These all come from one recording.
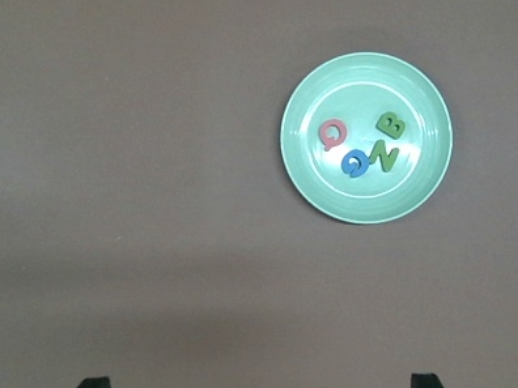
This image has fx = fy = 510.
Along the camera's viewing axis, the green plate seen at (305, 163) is 588 millimeters out.
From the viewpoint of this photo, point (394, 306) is 590 millimeters away.
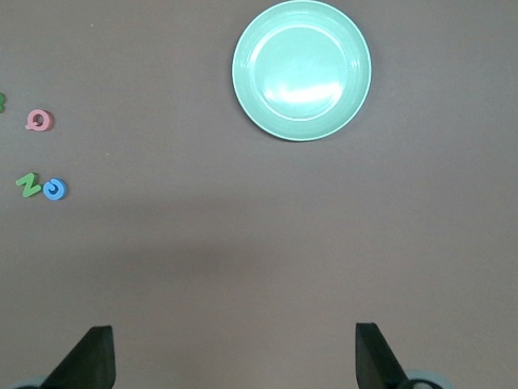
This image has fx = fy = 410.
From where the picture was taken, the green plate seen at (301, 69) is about 593 millimeters away.
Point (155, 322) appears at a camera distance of 649 millimeters.
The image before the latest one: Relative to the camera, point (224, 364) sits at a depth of 602 millimeters.
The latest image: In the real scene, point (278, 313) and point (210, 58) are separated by 400 millimeters, point to point.
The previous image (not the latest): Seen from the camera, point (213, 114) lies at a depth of 609 millimeters.
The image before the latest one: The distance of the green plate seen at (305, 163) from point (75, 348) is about 350 millimeters.
